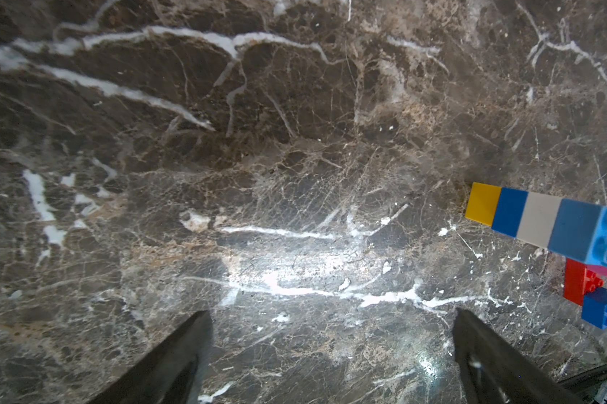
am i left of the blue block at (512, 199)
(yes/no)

yes

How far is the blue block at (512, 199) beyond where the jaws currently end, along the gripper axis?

91 millimetres

